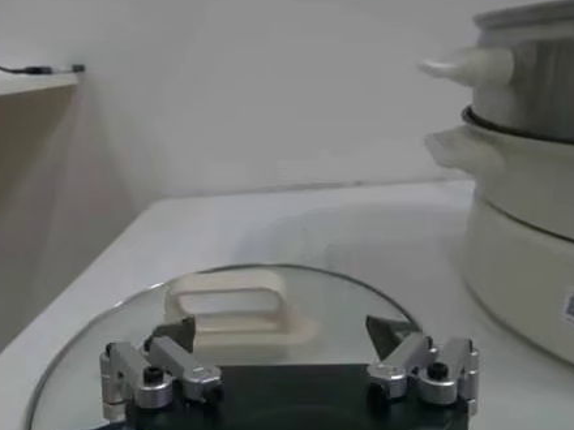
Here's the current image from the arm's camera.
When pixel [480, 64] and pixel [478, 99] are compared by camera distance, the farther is pixel [478, 99].
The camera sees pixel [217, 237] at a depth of 528 mm.
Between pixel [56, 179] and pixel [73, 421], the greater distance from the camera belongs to pixel [56, 179].
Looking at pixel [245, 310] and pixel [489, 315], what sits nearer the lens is pixel [245, 310].
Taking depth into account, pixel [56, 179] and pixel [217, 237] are 351 mm apart.
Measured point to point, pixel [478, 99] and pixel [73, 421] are 359 mm apart.
